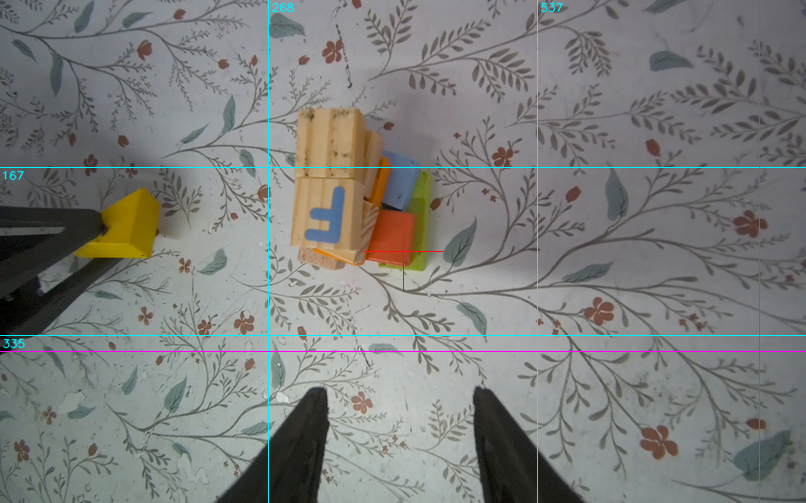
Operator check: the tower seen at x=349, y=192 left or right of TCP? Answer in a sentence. Relative to my fingers, the tower seen at x=349, y=192 is on my left.
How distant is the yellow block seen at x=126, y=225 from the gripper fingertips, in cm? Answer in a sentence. The straight-line distance between the gripper tips and the yellow block seen at x=126, y=225 is 21.7 cm.
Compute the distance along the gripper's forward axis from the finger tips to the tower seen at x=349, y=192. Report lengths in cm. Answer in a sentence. In the pointing direction, the distance still to close between the jaws and the tower seen at x=349, y=192 is 6.0 cm.
